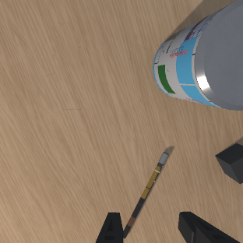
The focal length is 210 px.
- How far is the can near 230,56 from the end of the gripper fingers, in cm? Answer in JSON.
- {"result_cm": 12.0}
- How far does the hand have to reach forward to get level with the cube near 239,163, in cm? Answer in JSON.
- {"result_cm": 13.6}
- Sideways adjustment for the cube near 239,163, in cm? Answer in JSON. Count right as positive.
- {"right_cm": 14.1}
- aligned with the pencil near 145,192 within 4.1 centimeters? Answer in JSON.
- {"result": false}
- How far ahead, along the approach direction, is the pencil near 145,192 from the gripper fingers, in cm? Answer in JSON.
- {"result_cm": 15.9}
